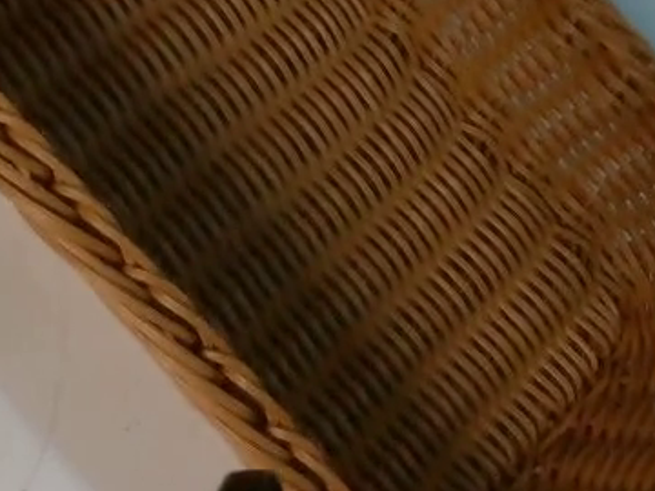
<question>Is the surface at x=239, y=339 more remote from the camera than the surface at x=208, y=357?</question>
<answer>Yes</answer>
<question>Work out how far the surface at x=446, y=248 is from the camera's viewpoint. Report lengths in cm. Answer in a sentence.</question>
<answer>The depth of the surface at x=446, y=248 is 37.5 centimetres.</answer>
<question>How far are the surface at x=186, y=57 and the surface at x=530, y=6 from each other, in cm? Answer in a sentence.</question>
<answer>The surface at x=186, y=57 and the surface at x=530, y=6 sit about 11.5 centimetres from each other.</answer>
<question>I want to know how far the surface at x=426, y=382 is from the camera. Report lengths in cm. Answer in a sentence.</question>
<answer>In this image, the depth of the surface at x=426, y=382 is roughly 35.6 centimetres.</answer>
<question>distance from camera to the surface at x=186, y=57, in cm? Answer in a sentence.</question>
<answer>The camera's distance to the surface at x=186, y=57 comes out to 36.0 centimetres.</answer>
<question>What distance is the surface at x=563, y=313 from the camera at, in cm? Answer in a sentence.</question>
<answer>The surface at x=563, y=313 lies at roughly 38.2 centimetres from the camera.</answer>
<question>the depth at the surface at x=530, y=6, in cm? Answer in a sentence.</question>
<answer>The camera sees the surface at x=530, y=6 at a depth of 36.9 centimetres.</answer>
